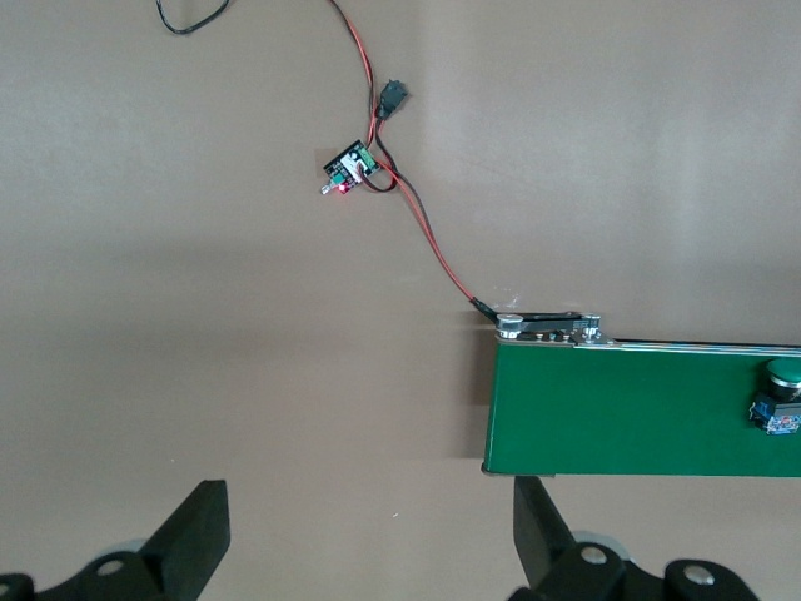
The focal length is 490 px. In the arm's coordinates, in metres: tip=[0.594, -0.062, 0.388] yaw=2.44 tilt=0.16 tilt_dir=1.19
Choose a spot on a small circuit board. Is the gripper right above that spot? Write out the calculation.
Small circuit board: pixel (354, 163)
Where the gripper would land: (376, 277)
Error right in the picture ≈ -0.019 m
Error up in the picture ≈ 0.124 m
Picture right, in the arm's axes = (cos(yaw), sin(yaw)) = (cos(2.44), sin(2.44)) = (-0.764, 0.645)
Picture up, in the arm's axes = (-sin(yaw), cos(yaw)) = (-0.645, -0.764)
Move = error right * picture right + error up * picture up = -0.019 * (-0.764, 0.645) + 0.124 * (-0.645, -0.764) = (-0.065, -0.107) m
Goal = tip + move = (0.594, -0.062) + (-0.065, -0.107) = (0.529, -0.169) m
Distance to move = sqrt((-0.065)^2 + (-0.107)^2) = 0.125 m
Lined up (within 0.02 m)? 0.125 >= 0.02, so no
